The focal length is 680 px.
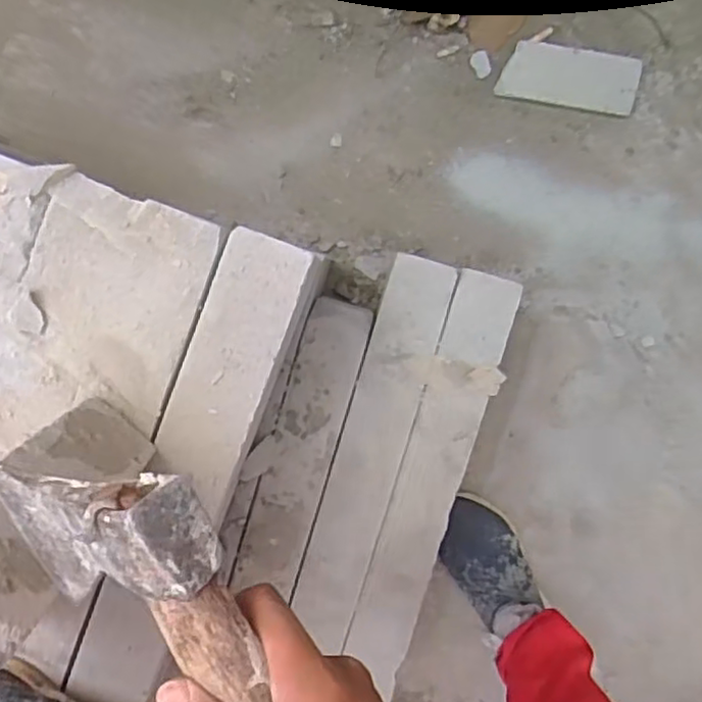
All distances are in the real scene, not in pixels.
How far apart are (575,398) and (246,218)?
1.745ft

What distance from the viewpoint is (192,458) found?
60.1cm

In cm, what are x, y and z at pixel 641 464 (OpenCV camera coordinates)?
(42.1, 16.5, 99.0)

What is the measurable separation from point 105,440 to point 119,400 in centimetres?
7.8

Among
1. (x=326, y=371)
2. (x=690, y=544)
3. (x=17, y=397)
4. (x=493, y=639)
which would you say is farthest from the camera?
(x=690, y=544)

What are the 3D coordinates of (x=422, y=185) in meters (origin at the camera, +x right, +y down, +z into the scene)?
(0.100, -0.231, 0.950)

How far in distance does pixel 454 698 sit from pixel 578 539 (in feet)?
0.988

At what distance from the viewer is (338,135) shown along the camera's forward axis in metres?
0.946

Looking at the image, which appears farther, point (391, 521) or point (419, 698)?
point (419, 698)

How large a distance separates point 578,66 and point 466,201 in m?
0.224

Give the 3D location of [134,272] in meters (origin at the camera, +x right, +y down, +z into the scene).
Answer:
(-0.186, -0.067, 0.586)

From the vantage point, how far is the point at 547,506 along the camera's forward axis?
3.254ft

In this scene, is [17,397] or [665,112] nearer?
[17,397]

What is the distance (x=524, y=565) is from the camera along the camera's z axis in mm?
968

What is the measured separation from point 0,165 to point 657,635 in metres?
1.053

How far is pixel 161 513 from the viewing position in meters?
0.252

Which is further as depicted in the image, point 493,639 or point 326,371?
point 493,639

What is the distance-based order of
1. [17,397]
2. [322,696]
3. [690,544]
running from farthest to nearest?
[690,544] > [17,397] > [322,696]

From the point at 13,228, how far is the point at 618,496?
0.855 metres

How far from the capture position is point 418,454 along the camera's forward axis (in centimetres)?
79.9

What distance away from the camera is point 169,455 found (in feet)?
1.971

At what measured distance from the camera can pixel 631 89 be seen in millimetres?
915

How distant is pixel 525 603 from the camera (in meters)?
0.919
